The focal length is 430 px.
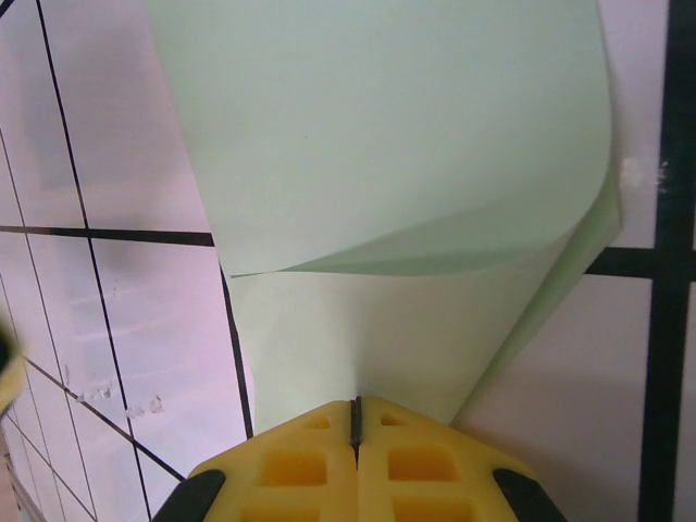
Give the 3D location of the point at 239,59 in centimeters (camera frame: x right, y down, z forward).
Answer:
(-2.4, -4.7, 9.7)

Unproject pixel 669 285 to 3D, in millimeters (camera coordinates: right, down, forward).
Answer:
(41, 3, 54)

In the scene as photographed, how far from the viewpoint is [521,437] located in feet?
0.24

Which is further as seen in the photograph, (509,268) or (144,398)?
(144,398)

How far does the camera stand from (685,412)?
0.06 metres

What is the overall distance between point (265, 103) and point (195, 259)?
0.182 ft

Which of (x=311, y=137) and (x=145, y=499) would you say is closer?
(x=311, y=137)

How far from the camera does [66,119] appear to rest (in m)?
0.17

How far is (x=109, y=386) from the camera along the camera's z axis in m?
0.21

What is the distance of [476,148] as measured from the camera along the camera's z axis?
0.07 meters

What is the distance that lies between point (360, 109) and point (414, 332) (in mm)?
43

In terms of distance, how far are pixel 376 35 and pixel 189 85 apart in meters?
0.06

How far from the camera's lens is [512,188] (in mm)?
64

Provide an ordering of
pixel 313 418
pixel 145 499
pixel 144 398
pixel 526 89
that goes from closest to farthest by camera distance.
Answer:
pixel 526 89
pixel 313 418
pixel 144 398
pixel 145 499

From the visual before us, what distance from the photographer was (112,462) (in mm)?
235

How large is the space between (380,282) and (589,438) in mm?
43

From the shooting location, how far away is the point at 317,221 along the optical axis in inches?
3.63
